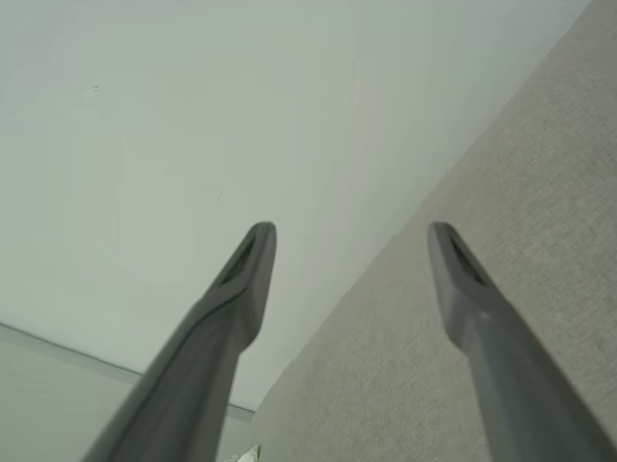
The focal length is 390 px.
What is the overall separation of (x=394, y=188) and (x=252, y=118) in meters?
0.271

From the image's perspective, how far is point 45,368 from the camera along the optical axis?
1055 millimetres

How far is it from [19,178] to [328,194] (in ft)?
2.019

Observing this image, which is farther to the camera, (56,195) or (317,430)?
(56,195)

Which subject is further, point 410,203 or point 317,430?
point 410,203

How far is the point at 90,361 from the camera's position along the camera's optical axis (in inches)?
43.39

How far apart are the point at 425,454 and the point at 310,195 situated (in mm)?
502

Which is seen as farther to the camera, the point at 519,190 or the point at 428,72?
the point at 428,72

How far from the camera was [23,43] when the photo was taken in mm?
631

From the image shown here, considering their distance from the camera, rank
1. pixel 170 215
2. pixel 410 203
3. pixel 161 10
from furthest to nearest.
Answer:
pixel 170 215 → pixel 410 203 → pixel 161 10

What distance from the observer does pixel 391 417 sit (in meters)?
0.306

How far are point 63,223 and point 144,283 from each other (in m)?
0.208

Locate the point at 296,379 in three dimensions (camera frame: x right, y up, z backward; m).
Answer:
(-0.017, -0.224, -0.592)

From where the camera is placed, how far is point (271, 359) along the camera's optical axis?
3.301 ft

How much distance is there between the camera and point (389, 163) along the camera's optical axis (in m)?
0.635

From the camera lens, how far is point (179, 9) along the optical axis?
560 millimetres

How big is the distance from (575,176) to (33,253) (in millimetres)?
1047

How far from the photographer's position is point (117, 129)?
693 millimetres

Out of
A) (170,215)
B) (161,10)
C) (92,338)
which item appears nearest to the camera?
(161,10)

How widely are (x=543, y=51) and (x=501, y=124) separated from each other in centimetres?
24.8

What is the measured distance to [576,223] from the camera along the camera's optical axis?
21.5 centimetres

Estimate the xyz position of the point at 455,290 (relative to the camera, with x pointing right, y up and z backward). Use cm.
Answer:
(3.2, -1.3, -8.1)

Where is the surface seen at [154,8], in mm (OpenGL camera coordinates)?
(-229, 332, -565)
